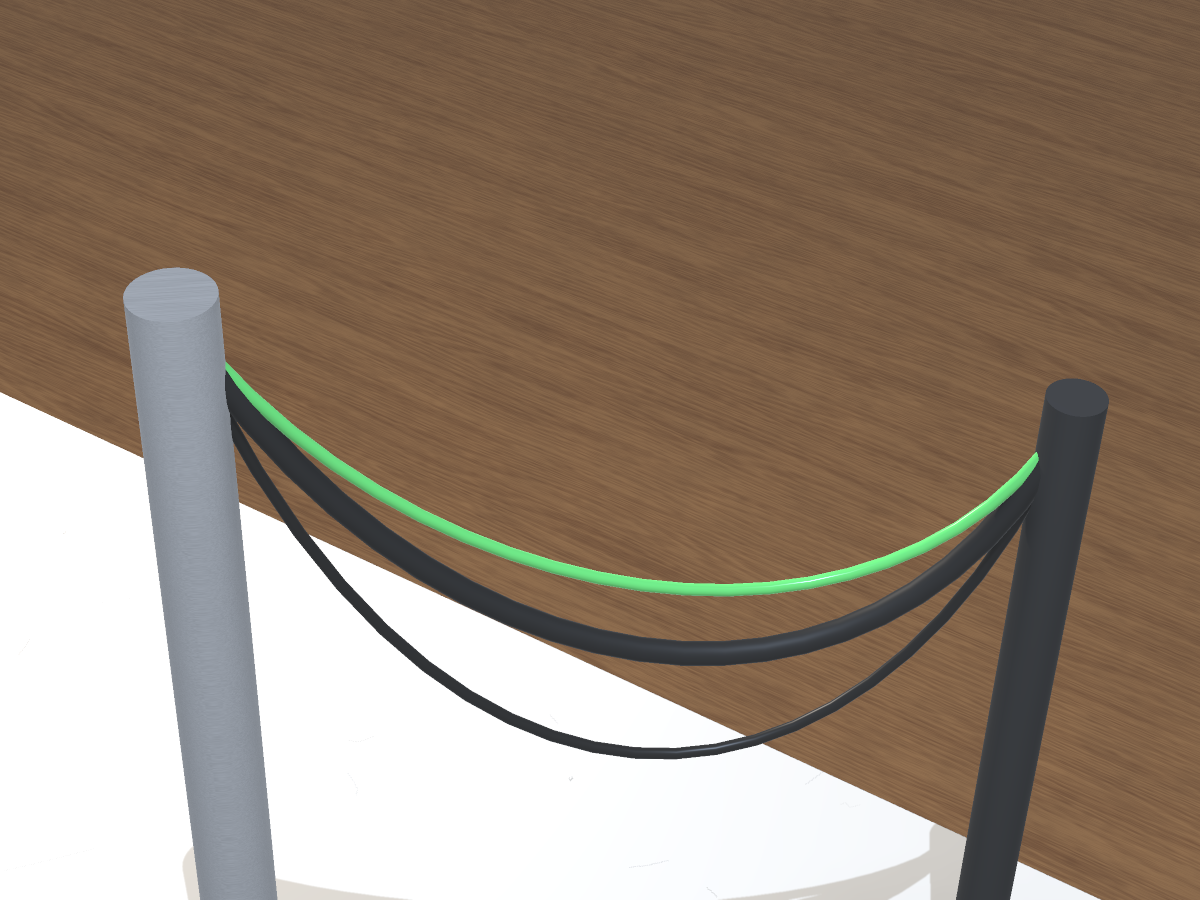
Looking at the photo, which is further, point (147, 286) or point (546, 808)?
point (546, 808)

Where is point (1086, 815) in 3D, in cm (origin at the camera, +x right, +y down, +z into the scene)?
(42.3, 31.8, 205.3)

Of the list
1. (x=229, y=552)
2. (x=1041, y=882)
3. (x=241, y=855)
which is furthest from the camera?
(x=1041, y=882)

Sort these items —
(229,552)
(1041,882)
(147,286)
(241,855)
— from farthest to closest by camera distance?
(1041,882) → (241,855) → (229,552) → (147,286)

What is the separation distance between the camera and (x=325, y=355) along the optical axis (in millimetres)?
2548

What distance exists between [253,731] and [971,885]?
24.4 cm

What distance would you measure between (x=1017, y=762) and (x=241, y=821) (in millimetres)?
236

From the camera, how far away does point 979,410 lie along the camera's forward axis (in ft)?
8.195

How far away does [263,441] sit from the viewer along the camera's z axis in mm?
614

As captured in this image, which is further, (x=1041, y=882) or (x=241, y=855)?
(x=1041, y=882)

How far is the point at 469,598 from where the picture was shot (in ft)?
2.158

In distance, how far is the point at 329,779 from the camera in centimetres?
90.6

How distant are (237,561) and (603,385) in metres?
1.888

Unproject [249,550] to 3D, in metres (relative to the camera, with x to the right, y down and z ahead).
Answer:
(-0.150, 0.043, 1.008)

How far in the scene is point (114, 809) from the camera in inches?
35.09

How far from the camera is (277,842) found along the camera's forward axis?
880 mm

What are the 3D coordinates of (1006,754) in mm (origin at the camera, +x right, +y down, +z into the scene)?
(124, 93, 722)

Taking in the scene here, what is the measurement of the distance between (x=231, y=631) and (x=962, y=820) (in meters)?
1.485

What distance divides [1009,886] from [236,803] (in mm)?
253

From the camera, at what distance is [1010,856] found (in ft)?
2.467

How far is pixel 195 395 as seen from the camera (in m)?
0.592

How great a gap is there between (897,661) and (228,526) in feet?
0.673

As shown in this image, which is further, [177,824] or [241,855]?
[177,824]
